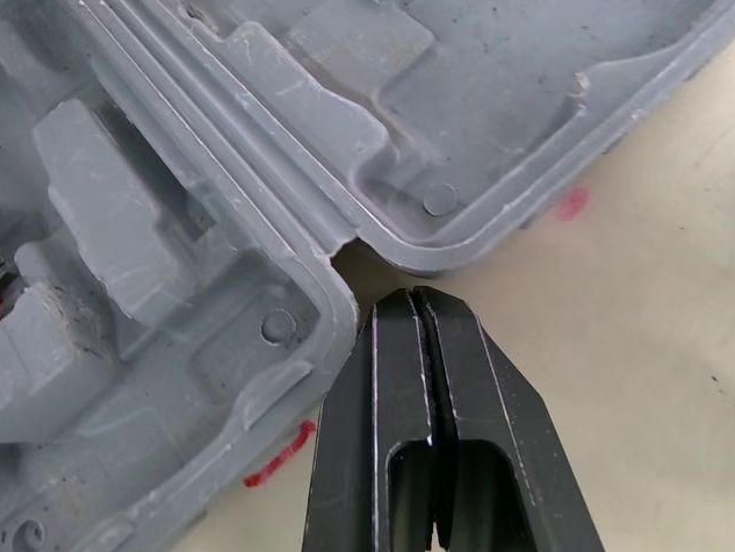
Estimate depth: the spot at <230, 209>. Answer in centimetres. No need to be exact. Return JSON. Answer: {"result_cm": 10}
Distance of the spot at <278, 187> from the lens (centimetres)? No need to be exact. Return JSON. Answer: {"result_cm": 9}
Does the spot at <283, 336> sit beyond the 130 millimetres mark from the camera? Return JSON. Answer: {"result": false}
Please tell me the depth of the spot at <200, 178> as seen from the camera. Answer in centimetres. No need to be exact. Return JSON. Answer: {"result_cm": 10}
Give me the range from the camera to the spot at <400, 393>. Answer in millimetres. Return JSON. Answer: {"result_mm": 62}
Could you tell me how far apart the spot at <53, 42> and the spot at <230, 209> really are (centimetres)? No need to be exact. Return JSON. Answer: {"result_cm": 9}
